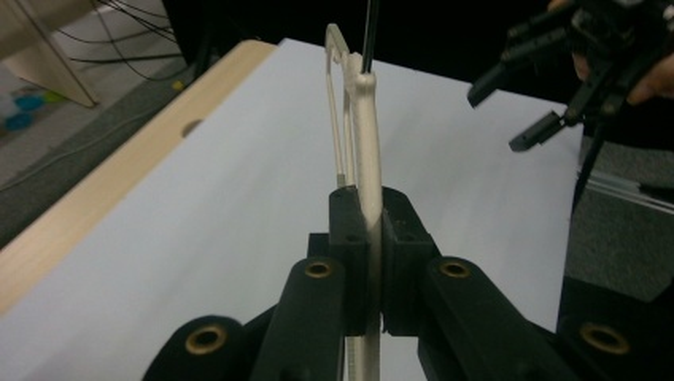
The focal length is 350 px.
Estimate how far from the lens pixel column 29, row 83 is. A rough figure will do. Reply in plain English.
=> Pixel column 29, row 83 is at a depth of 157cm.
Estimate how far from the lens pixel column 234, row 269 is. A rough figure will do. Reply in plain English.
=> Pixel column 234, row 269 is at a depth of 37cm.
Estimate how far from the lens pixel column 630, row 45 is. A rough figure will do. Reply in plain English.
=> Pixel column 630, row 45 is at a depth of 25cm.
Estimate how far from the lens pixel column 620, row 48 is. A rough figure will do. Reply in plain English.
=> Pixel column 620, row 48 is at a depth of 25cm.
Estimate how far from the lens pixel column 576, row 240 is. A rough figure will do. Reply in plain English.
=> Pixel column 576, row 240 is at a depth of 104cm.
